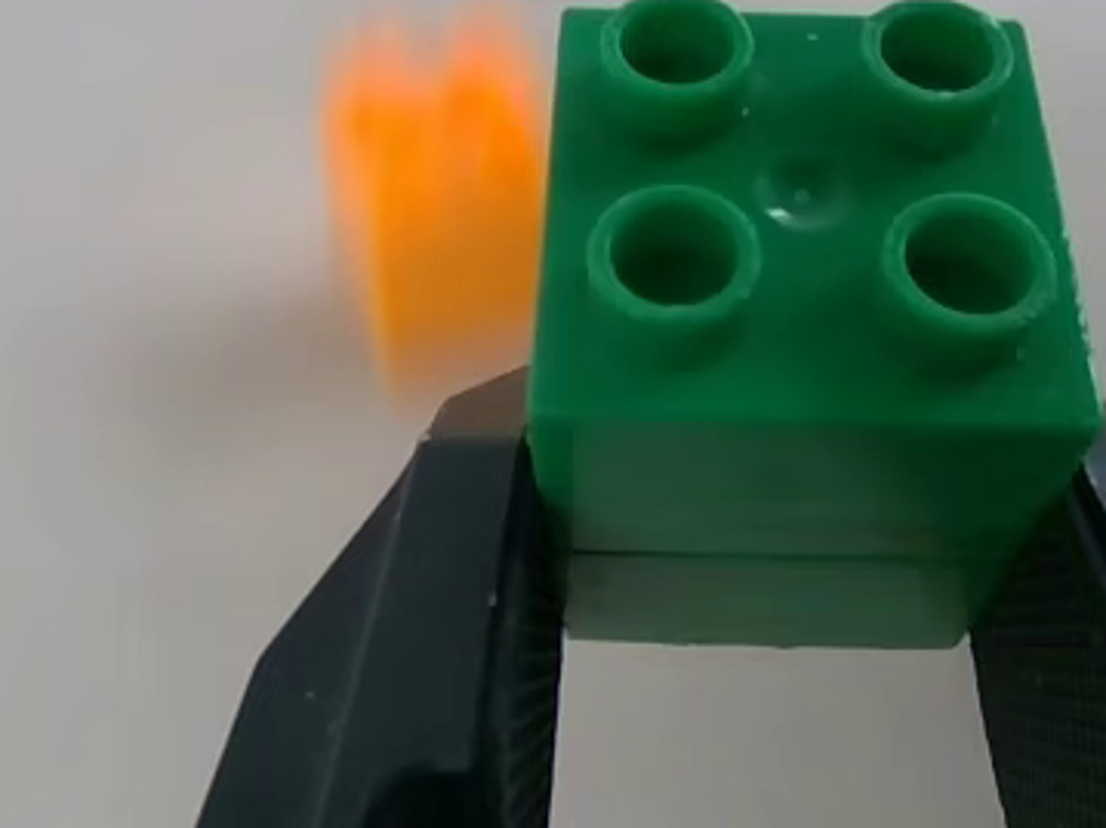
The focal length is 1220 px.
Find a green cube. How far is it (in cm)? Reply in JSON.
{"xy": [811, 383], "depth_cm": 7.0}
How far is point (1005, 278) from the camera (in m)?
0.073
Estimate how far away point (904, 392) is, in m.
0.070
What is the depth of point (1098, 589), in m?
0.070
